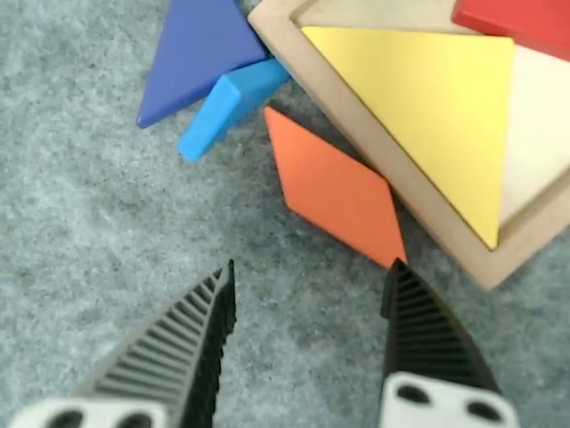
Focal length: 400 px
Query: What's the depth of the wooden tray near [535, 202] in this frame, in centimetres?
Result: Depth: 13.6 centimetres.
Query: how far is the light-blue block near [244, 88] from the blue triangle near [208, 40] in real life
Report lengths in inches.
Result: Estimated: 1.0 inches.
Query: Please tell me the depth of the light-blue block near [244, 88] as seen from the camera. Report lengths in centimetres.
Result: Roughly 12.3 centimetres from the viewpoint.
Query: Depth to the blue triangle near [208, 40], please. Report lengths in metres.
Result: It's about 0.134 metres away.
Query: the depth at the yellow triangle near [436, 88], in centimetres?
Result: It's roughly 13.2 centimetres from the lens.
